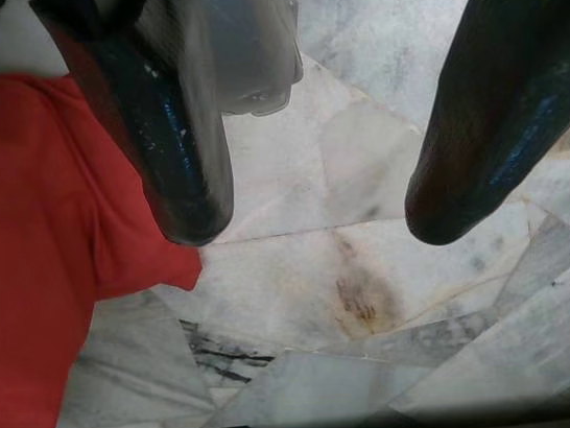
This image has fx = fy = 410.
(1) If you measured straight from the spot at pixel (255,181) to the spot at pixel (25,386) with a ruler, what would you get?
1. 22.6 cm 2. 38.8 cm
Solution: 2.
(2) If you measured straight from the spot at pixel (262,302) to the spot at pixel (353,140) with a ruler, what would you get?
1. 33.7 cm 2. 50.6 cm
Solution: 1.
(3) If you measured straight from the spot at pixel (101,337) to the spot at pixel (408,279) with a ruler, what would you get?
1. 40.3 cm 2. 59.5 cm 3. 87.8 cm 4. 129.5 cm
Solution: 2.
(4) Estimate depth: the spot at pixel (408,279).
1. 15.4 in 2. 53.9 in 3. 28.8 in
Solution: 3.
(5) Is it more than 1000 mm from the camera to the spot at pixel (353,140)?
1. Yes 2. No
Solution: 2.
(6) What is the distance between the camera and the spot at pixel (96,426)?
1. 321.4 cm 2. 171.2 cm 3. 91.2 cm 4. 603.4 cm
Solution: 3.
